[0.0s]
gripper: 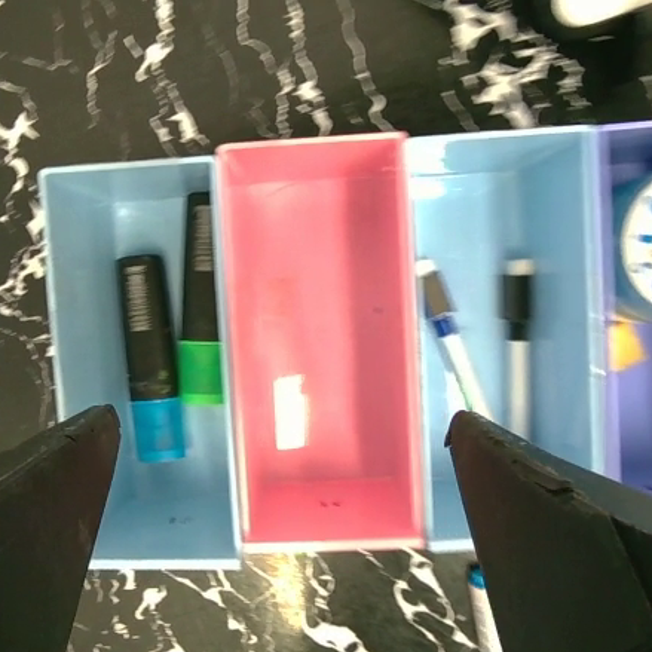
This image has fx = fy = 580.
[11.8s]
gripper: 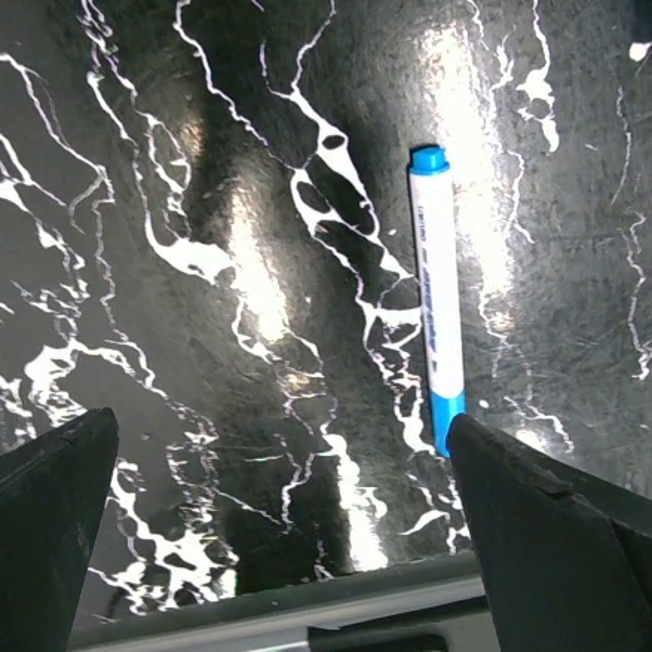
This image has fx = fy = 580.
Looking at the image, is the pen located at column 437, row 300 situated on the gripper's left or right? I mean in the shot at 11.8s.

right

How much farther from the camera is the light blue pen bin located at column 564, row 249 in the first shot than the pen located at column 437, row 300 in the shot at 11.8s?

4.1 cm

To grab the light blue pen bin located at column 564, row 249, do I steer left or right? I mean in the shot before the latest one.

right

